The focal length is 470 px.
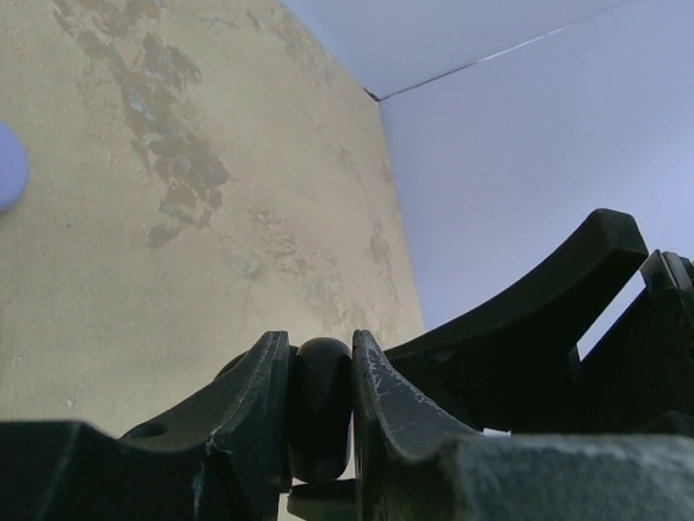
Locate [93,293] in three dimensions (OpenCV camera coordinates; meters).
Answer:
(-0.136, 0.018, 0.247)

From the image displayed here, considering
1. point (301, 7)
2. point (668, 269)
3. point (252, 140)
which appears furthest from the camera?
point (301, 7)

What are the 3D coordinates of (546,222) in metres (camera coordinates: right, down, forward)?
(0.327, -0.061, 0.760)

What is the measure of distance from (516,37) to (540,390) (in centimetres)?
78.6

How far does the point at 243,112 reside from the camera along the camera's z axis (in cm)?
42.8

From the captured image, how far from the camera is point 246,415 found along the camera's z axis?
82 mm

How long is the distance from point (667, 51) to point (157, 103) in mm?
771

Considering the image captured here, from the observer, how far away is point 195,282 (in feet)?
1.05

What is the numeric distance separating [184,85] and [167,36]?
3.8cm

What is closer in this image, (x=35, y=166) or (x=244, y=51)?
(x=35, y=166)

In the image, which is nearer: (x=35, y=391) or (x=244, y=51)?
(x=35, y=391)

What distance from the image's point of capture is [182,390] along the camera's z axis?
286 mm

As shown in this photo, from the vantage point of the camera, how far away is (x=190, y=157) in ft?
1.14

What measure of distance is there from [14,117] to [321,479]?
23.1cm

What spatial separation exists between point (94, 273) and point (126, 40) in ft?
0.56

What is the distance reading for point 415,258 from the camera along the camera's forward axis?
0.84 metres

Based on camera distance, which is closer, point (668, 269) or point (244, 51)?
point (668, 269)

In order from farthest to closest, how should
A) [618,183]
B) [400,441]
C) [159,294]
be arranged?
[618,183], [159,294], [400,441]

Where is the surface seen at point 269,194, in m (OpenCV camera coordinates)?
(-0.073, -0.062, 0.437)

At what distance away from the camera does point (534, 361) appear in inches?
6.12

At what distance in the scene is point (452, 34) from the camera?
2.449ft

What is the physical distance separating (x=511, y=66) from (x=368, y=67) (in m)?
0.26

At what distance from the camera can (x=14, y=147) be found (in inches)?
8.10
